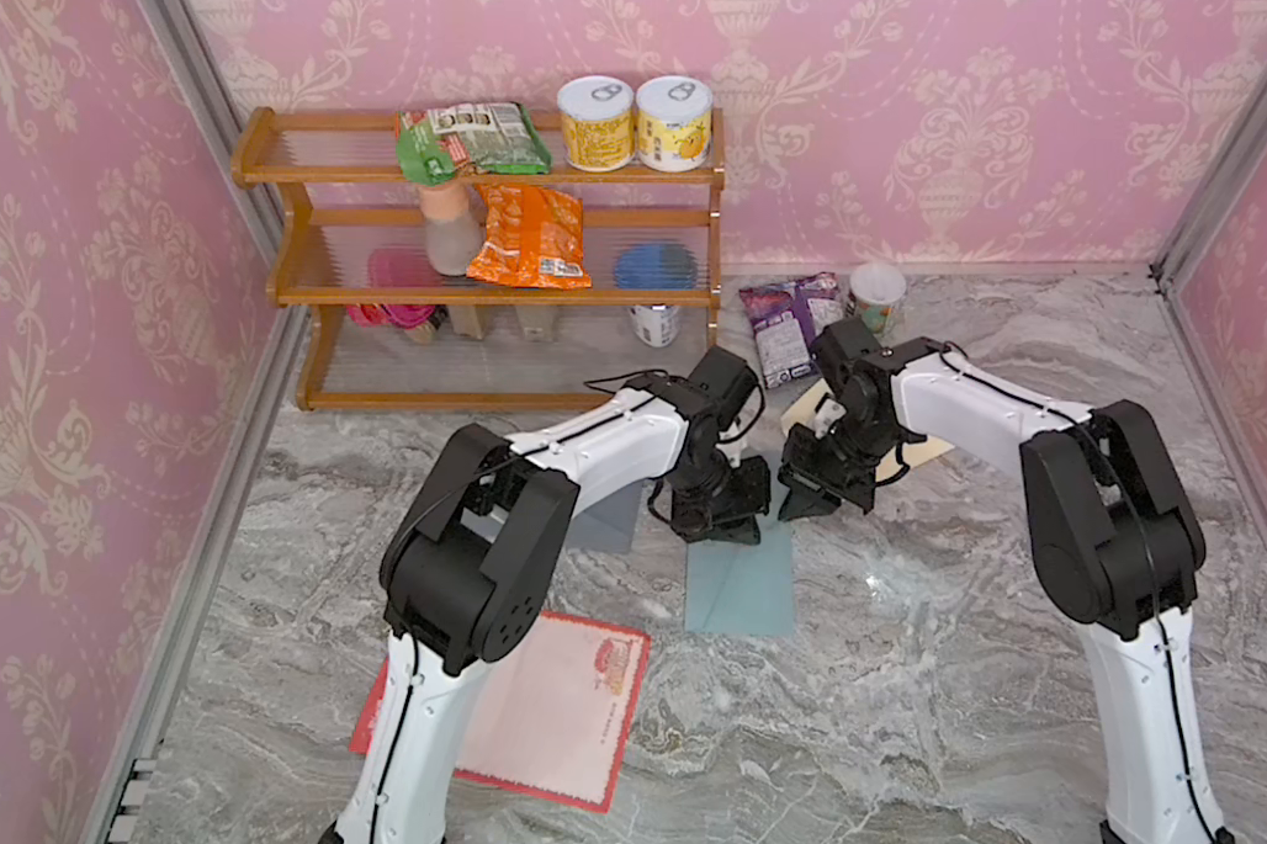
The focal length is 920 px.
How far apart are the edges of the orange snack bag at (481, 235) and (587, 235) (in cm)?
11.7
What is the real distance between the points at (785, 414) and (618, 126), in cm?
38.6
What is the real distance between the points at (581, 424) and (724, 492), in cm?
24.5
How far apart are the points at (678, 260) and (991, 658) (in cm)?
54.4
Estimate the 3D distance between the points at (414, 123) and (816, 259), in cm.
57.5
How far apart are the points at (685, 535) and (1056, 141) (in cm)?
65.5
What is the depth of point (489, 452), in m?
0.59
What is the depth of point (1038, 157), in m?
1.12
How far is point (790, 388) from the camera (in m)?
1.09
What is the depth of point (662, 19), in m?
0.97
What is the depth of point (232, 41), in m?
1.00
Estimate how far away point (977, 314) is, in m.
1.18
